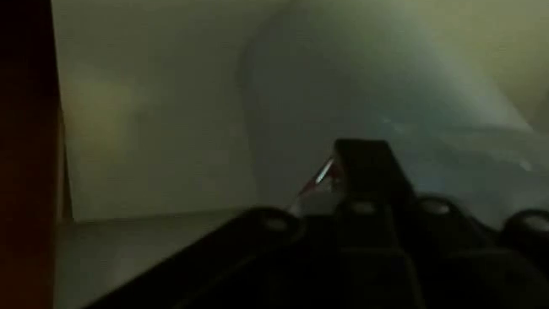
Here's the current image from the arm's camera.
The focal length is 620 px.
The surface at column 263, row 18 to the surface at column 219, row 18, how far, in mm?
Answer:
29 mm.
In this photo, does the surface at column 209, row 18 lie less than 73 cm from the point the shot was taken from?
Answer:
Yes.
